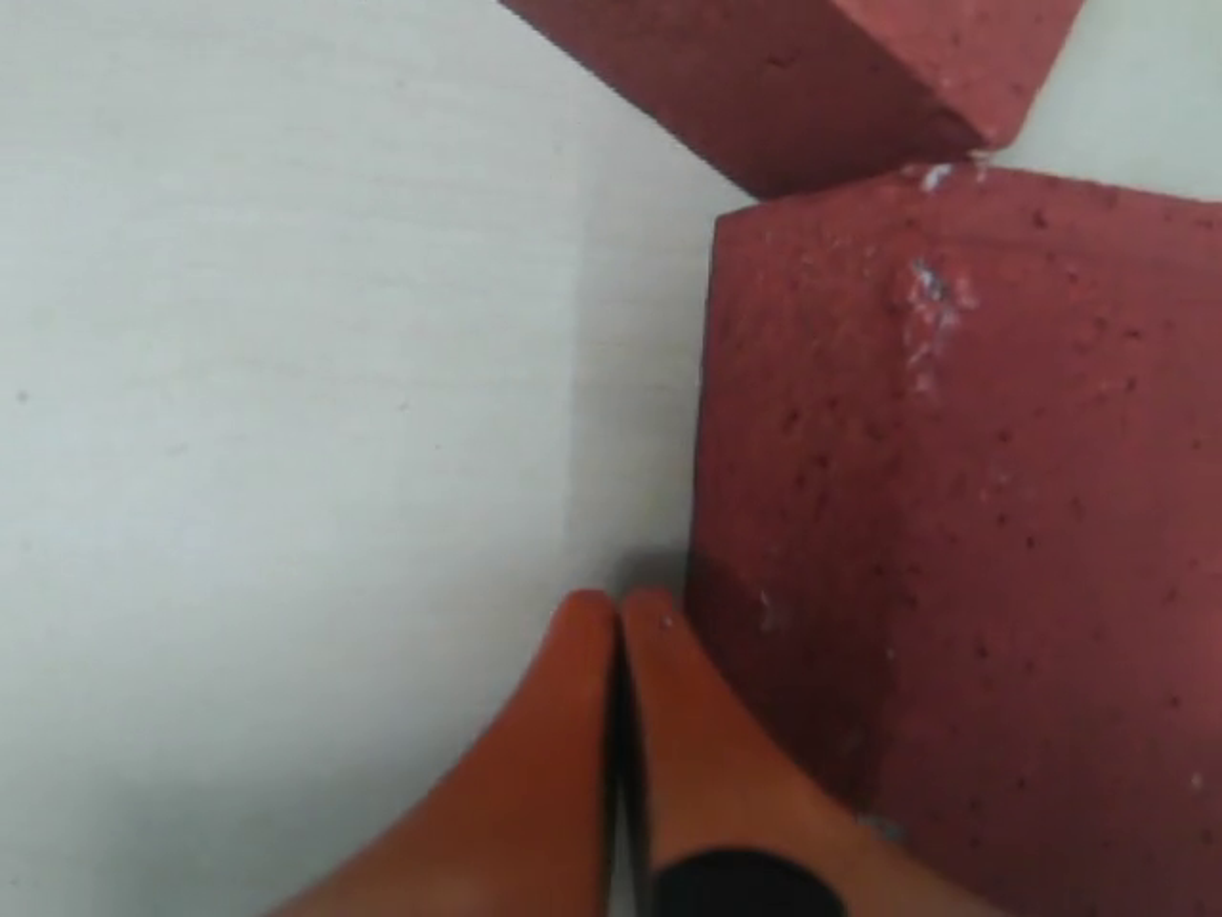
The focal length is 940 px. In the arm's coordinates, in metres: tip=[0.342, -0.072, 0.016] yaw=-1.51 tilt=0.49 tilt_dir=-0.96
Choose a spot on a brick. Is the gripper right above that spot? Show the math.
Brick: at (957, 587)
Where the gripper would land: (552, 609)
Error right in the picture ~ 0.022 m
Error up in the picture ~ 0.017 m
Picture right, in the arm's axes = (cos(yaw), sin(yaw)) = (cos(-1.51), sin(-1.51)) = (0.061, -0.998)
Picture up, in the arm's axes = (-sin(yaw), cos(yaw)) = (0.998, 0.061)
Move = error right * picture right + error up * picture up = 0.022 * (0.061, -0.998) + 0.017 * (0.998, 0.061) = (0.018, -0.021) m
Goal = tip + move = (0.342, -0.072) + (0.018, -0.021) = (0.360, -0.093) m
Length of the move = sqrt(0.018**2 + (-0.021)**2) = 0.028 m
Lined up (within 0.02 m)? 0.028 >= 0.02, so no
